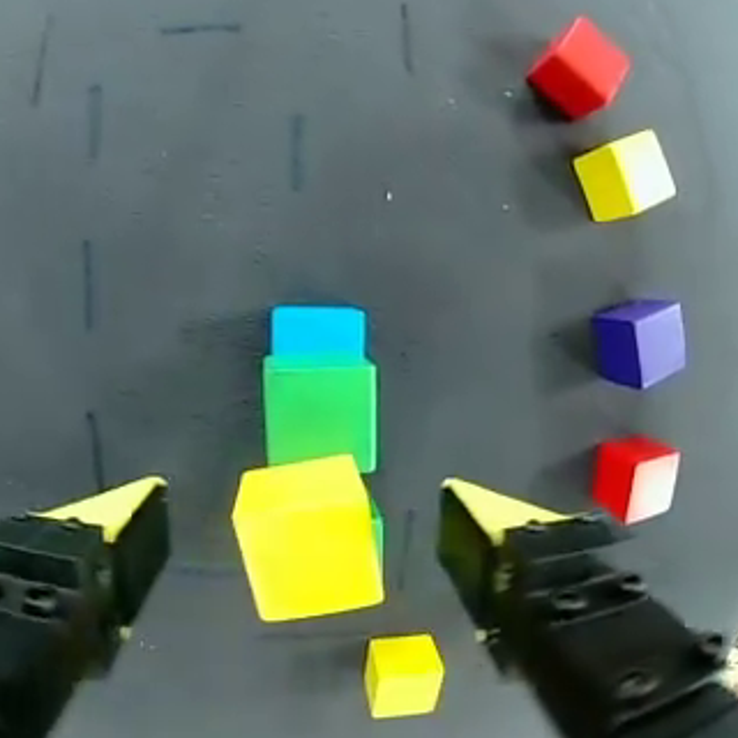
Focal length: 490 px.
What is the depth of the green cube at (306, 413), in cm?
13.2
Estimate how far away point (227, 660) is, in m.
0.189
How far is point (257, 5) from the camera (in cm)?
18.1
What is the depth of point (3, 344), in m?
0.181
